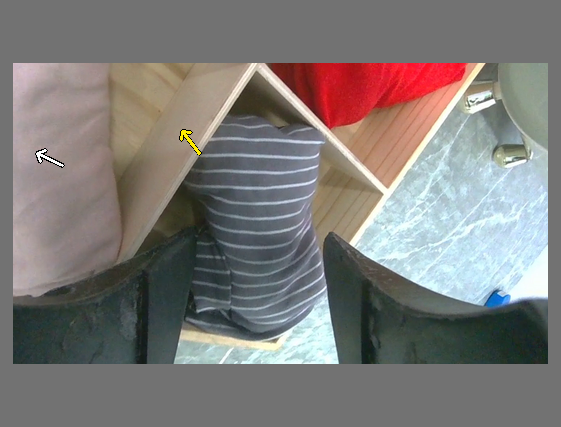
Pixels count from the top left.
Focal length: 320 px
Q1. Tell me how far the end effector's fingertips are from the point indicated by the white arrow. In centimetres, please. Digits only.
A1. 9.2

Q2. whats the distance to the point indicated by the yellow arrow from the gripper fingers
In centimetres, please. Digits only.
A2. 6.0

